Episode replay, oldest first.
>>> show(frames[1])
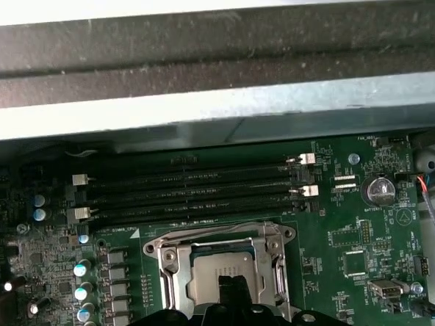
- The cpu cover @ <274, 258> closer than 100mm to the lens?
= No.
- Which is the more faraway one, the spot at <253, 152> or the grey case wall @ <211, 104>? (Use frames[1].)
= spot at <253, 152>
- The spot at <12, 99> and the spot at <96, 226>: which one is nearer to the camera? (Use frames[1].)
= spot at <12, 99>
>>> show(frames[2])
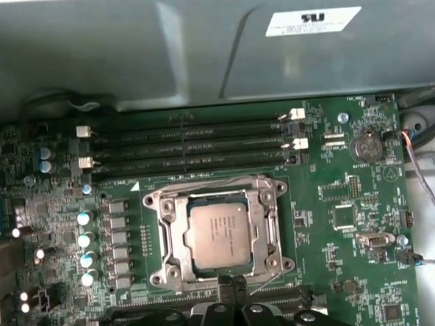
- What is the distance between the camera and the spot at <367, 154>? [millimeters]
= 211
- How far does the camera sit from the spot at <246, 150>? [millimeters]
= 207
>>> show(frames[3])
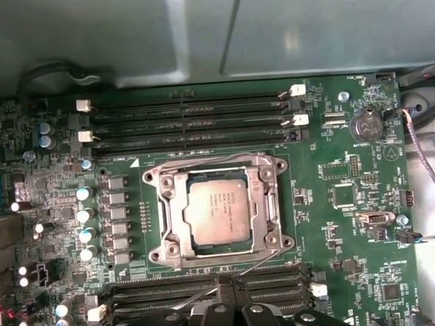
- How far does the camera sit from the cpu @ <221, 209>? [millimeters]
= 198
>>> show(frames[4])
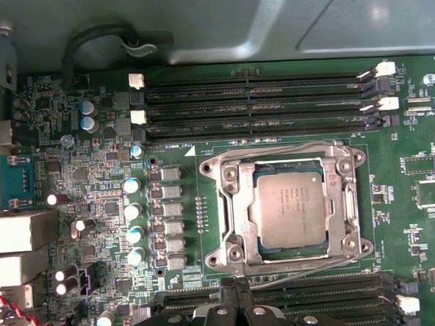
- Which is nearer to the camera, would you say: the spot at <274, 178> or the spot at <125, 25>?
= spot at <125, 25>
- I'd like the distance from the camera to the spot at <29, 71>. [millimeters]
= 168
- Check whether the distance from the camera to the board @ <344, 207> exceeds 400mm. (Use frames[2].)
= No.
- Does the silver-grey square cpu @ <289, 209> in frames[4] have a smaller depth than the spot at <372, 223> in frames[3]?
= Yes.
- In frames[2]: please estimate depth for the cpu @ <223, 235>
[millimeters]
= 199
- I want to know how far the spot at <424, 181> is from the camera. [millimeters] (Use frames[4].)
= 185
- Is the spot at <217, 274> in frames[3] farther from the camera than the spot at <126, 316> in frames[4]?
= Yes.
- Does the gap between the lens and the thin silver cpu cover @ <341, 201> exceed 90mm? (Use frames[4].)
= Yes.
